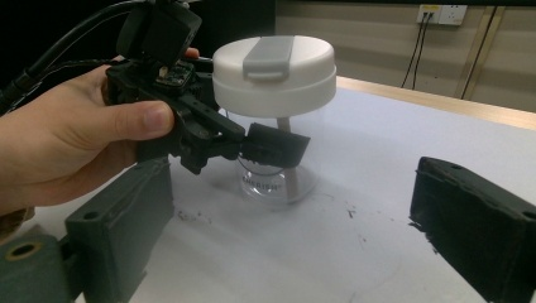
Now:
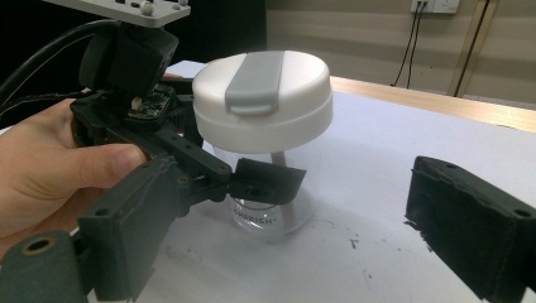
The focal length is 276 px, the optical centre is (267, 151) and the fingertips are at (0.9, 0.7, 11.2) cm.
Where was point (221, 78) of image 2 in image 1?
[239, 52]
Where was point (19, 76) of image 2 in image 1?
[62, 44]
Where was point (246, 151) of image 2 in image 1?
[258, 114]
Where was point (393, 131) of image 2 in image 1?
[395, 123]
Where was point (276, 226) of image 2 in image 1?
[279, 195]
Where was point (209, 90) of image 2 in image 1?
[228, 60]
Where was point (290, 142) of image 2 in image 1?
[296, 108]
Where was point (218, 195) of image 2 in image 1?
[232, 151]
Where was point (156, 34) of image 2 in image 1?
[185, 8]
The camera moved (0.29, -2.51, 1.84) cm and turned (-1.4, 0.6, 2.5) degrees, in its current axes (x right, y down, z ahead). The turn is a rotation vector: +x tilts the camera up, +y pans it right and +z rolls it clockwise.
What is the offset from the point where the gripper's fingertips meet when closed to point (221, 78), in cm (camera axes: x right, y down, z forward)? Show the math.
Same point in image 1: (239, 52)
Lens distortion: small
With the camera's turn undone = (239, 52) rotated by (1.4, -0.6, -2.5) degrees = (231, 46)
Shift in y = 46 - 78 = -32 px
Pixels from centre = 46 - 151 = -105 px
Depth = (focal length × move down - pixels from centre × move ahead) / shift = (276 × (-2.51) - (-105) × 1.84) / (-32) = (-692.76 - (-193.2)) / (-32) = -499.56 / (-32) = 15.6 cm
Right of the camera = (x - centre x) × depth / focal length = (221 - 267) × 15.6 / 276 = -2.6 cm
Down from the camera = (y - centre y) × depth / focal length = (78 - 151) × 15.6 / 276 = -4.1 cm
From the fingertips = (right, down, depth) - fingertips = (-2.6, -4.1, 15.6) - (0.9, 0.7, 11.2) = (-3.5, -4.8, 4.4) cm
Between the fingers? no
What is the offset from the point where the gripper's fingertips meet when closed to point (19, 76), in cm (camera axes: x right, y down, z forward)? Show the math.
Same point in image 1: (62, 44)
Lens distortion: small
With the camera's turn undone = (62, 44) rotated by (1.4, -0.6, -2.5) degrees = (51, 45)
Shift in x = 51 - 19 = 32 px
Pixels from centre = 51 - 267 = -216 px
Depth = (focal length × move right - pixels from centre × move ahead) / shift = (276 × 0.29 - (-216) × 1.84) / 32 = (80.04 - (-397.44)) / 32 = 477.48 / 32 = 14.9 cm
Right of the camera = (x - centre x) × depth / focal length = (19 - 267) × 14.9 / 276 = -13.4 cm
Down from the camera = (y - centre y) × depth / focal length = (76 - 151) × 14.9 / 276 = -4.0 cm
From the fingertips = (right, down, depth) - fingertips = (-13.4, -4.0, 14.9) - (0.9, 0.7, 11.2) = (-14.3, -4.7, 3.7) cm
Between the fingers? no
